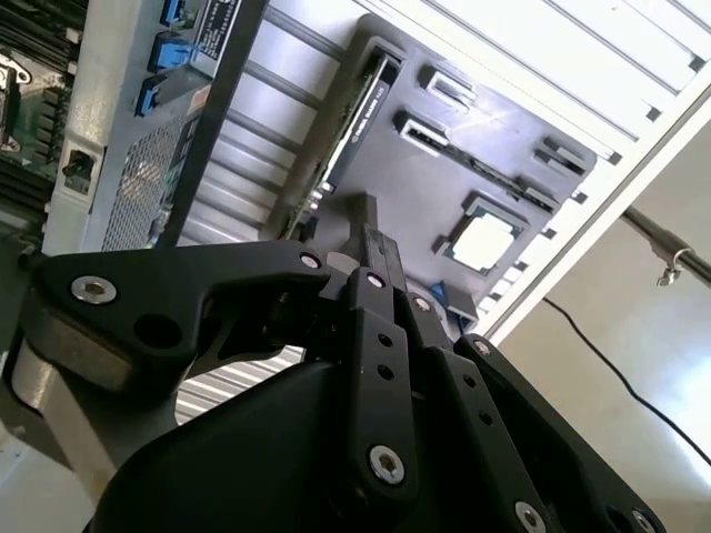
- the point at 664,401 distance from viewpoint (millimetres): 1772
- the point at 287,151 vs the point at 467,283 nearer: point at 287,151
- measured depth of the point at 262,332 (millimetres): 106
- camera depth of the point at 623,438 (millimetres): 1884
- more distant of the point at 80,386 / the point at 679,110: point at 679,110
- the point at 679,110 to the point at 262,332 straight line (millimetres): 386
